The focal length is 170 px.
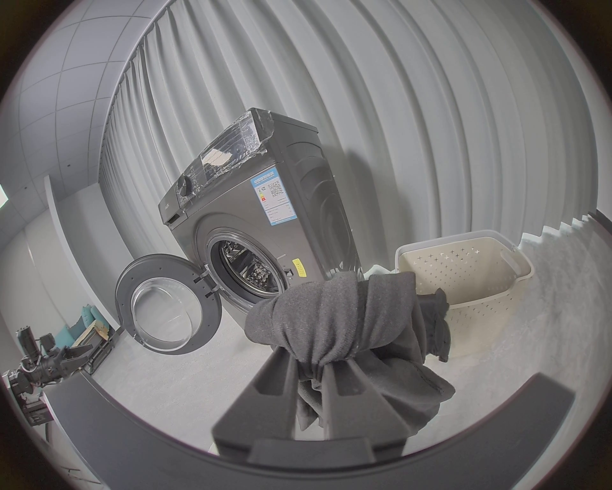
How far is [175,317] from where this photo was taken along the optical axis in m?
0.537

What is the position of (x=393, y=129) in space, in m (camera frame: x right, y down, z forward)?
(0.400, -0.531, 0.611)

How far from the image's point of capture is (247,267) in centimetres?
85.8

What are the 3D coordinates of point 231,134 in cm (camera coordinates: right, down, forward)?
(-15.6, -22.9, 28.9)

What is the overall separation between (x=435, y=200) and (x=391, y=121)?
1.414 feet

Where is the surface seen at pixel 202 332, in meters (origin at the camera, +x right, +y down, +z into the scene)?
(-0.452, 0.387, 0.596)

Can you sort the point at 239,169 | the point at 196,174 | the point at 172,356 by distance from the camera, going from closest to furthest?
1. the point at 239,169
2. the point at 196,174
3. the point at 172,356

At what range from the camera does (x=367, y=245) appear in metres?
0.932

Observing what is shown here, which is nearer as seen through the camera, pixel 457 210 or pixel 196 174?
pixel 196 174

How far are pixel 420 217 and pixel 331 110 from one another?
0.695 metres

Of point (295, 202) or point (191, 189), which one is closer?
point (295, 202)

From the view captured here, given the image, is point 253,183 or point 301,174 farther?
point 301,174

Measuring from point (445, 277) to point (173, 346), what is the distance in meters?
1.135

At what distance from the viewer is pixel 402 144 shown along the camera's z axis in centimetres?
62.0

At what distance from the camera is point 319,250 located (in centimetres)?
38.3

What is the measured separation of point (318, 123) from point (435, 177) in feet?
2.028

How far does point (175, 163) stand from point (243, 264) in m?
1.090

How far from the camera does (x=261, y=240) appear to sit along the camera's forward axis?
16.33 inches

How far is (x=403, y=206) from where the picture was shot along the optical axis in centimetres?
79.5

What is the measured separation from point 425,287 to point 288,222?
597 mm

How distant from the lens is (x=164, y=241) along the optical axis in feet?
5.090

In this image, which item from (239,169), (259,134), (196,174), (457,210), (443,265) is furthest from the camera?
(457,210)

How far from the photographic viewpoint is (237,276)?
682mm
